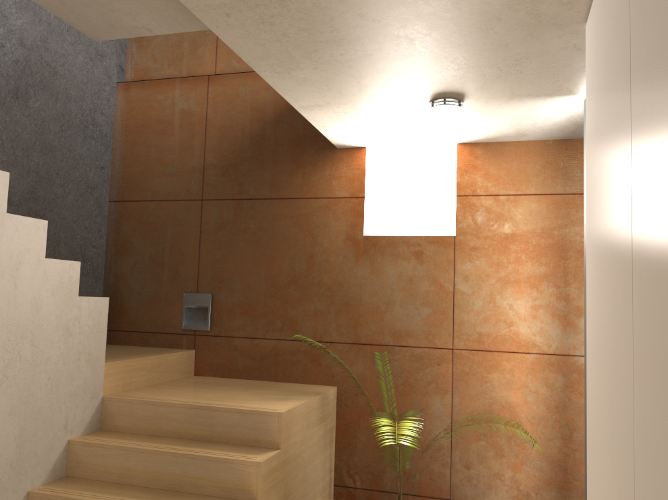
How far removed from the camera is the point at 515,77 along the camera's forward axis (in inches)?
107

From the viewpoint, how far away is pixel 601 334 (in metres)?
1.75

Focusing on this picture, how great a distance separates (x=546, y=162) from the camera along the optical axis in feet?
12.1

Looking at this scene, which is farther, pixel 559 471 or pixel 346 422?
pixel 346 422

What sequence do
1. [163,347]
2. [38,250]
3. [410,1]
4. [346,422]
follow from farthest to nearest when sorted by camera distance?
[163,347], [346,422], [38,250], [410,1]

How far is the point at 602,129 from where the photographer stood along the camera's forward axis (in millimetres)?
1756

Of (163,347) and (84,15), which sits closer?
(84,15)

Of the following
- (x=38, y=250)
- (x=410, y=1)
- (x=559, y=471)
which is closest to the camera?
(x=410, y=1)

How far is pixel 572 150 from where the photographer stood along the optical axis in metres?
3.66

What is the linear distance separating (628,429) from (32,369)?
2.52 metres

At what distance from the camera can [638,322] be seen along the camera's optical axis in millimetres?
1261

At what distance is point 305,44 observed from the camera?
95.8 inches

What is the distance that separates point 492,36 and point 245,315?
8.41 ft

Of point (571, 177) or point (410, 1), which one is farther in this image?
point (571, 177)

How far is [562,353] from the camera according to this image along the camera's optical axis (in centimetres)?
358

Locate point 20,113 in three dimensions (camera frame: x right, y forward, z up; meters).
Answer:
(-1.95, 3.72, 0.85)

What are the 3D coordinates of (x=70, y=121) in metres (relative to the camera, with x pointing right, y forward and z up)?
(-1.83, 4.15, 0.89)

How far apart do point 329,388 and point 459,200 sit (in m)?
1.46

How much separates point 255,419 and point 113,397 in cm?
84

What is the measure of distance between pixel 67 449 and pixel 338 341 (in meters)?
1.72

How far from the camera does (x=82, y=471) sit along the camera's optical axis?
2980mm

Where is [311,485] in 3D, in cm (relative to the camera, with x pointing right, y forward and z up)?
(-13, 343, -135)

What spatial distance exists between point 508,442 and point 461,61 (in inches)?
90.4
